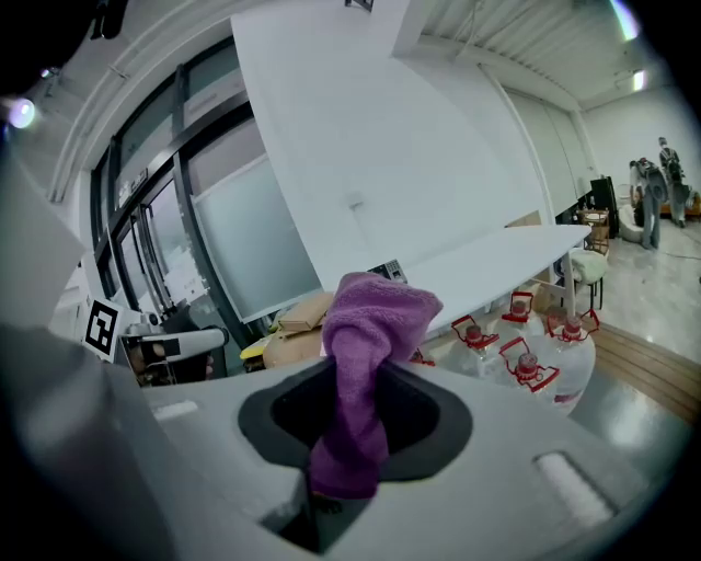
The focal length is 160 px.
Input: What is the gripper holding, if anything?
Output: A purple cloth
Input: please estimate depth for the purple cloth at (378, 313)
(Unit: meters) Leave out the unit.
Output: 0.10
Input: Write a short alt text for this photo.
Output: A wrist-camera view of a gripper in a bright white room with tall windows, a white table and large water bottles.
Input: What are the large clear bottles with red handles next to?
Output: A white table
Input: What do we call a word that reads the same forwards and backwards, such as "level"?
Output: A word that reads the same in both directions is called a palindrome.
